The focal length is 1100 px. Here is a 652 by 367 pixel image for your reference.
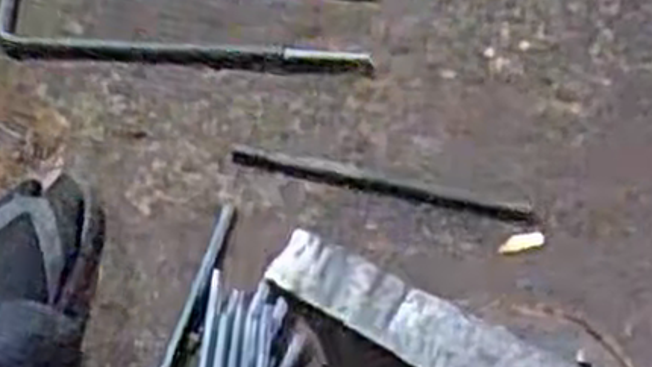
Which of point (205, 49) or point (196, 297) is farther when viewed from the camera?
point (205, 49)

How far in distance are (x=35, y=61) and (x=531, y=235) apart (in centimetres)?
49.2

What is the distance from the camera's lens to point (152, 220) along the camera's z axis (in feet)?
3.20

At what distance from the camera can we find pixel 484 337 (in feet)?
1.84

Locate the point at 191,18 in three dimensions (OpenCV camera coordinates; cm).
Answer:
(-13.3, -16.4, 108.9)

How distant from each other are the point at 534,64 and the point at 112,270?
45.3cm

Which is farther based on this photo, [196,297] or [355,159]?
[355,159]

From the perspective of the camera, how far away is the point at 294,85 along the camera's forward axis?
3.487ft

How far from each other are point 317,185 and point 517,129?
0.20 metres

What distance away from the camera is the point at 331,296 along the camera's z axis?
56.9cm

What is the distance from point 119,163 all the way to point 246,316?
0.20 metres

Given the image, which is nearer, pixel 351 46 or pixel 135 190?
pixel 135 190

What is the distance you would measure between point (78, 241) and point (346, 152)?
0.859ft

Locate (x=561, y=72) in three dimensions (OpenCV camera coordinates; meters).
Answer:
(0.229, -0.109, 1.085)

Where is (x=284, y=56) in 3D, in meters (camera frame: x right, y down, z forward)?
(-0.041, -0.124, 1.079)

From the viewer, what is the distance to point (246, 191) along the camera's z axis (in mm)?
995

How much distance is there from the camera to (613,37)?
1108 mm

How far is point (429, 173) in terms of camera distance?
3.360 feet

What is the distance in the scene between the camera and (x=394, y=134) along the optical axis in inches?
40.95

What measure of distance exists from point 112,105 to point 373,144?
0.809 feet

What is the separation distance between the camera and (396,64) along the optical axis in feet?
3.53
